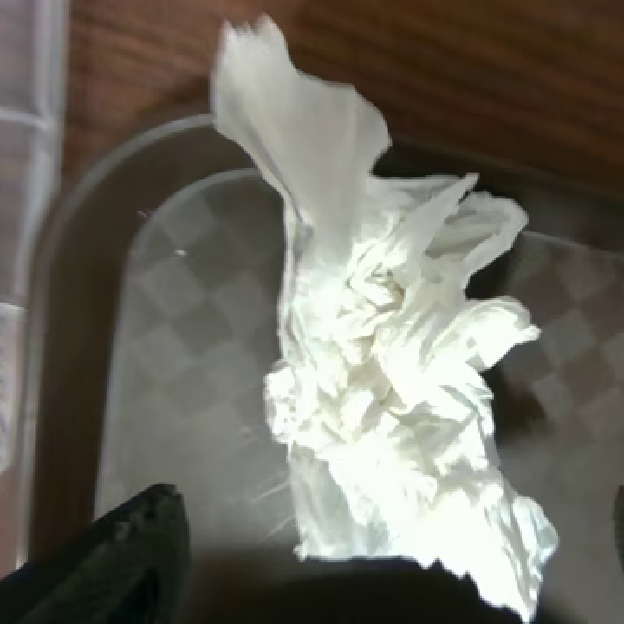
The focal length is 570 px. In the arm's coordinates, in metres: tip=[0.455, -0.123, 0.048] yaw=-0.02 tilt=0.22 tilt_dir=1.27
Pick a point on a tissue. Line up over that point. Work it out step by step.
Tissue: pixel (380, 416)
Spot straight below the gripper: (384, 433)
Gap right in the picture: about -0.001 m
Gap up in the picture: about 0.004 m
Picture right, in the arm's axes = (cos(yaw), sin(yaw)) = (cos(-0.02), sin(-0.02)) = (1.000, -0.020)
Picture up, in the arm's axes = (-sin(yaw), cos(yaw)) = (0.020, 1.000)
Move = gap right * picture right + gap up * picture up = -0.001 * (1.000, -0.020) + 0.004 * (0.020, 1.000) = (-0.001, 0.004) m
New position = tip + move = (0.455, -0.123) + (-0.001, 0.004) = (0.454, -0.119) m
Length of the move = sqrt((-0.001)^2 + 0.004^2) = 0.004 m
Lined up already (within 0.02 m)? 0.004 < 0.02, so yes
